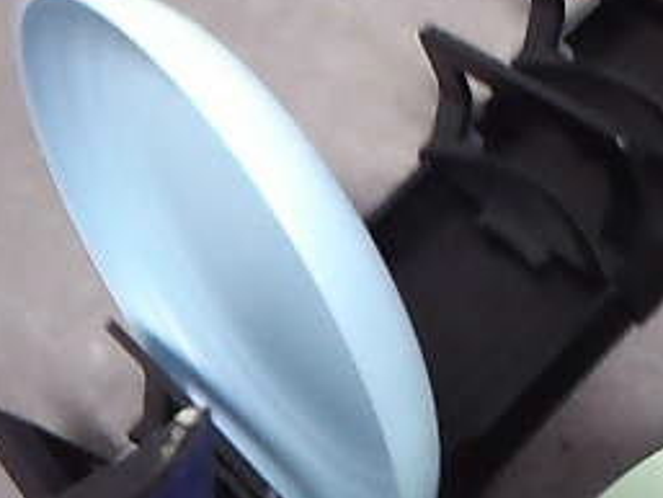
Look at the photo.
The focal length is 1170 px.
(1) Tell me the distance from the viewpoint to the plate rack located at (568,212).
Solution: Roughly 42.4 centimeters.
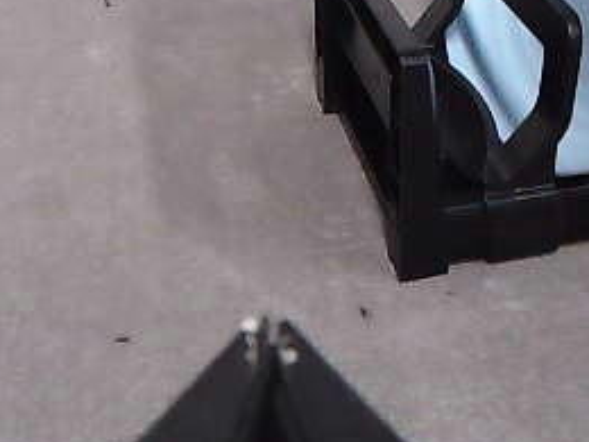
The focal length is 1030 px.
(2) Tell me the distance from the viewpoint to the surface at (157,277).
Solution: Roughly 33.3 centimeters.
